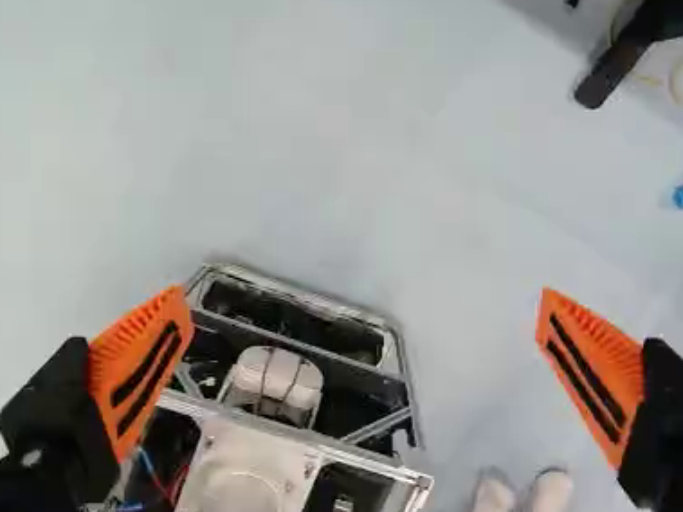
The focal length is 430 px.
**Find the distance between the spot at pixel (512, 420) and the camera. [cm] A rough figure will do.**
136 centimetres from the camera.

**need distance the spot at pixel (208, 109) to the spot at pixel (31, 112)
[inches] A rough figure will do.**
18 inches or so.

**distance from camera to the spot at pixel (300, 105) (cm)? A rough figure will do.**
Looks like 108 centimetres.

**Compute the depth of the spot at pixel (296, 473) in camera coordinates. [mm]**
Estimated at 712 millimetres.

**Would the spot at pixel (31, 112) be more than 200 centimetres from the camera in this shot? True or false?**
false

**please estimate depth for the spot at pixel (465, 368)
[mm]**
Depth: 1315 millimetres.

